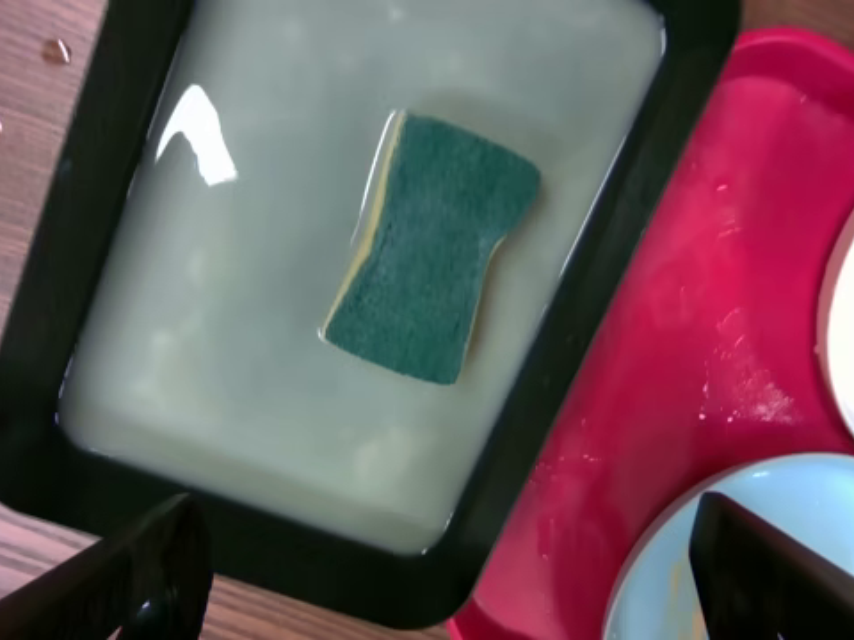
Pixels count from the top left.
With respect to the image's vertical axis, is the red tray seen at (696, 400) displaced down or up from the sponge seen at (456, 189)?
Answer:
down
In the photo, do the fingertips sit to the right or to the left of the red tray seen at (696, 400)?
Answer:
left
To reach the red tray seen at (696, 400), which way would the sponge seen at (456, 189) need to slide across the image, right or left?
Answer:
right
